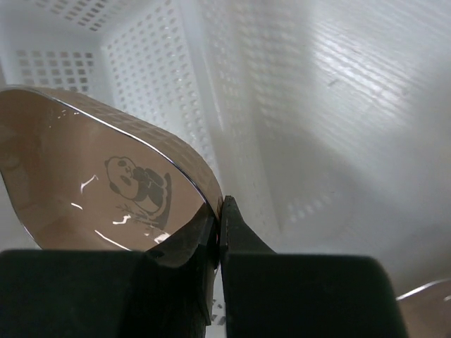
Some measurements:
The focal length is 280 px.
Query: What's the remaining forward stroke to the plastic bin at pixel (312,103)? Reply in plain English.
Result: The approach depth from the fingertips to the plastic bin at pixel (312,103) is about 10.1 centimetres.
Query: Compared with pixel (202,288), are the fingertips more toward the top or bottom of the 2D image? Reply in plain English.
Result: The fingertips are closer to the top edge than pixel (202,288).
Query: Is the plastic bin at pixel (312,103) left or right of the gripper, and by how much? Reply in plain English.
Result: The left/right displacement of the plastic bin at pixel (312,103) relative to the tool tip is 7.0 centimetres to the right.
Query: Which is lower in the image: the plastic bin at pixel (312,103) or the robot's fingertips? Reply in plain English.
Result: The robot's fingertips are lower in the image.
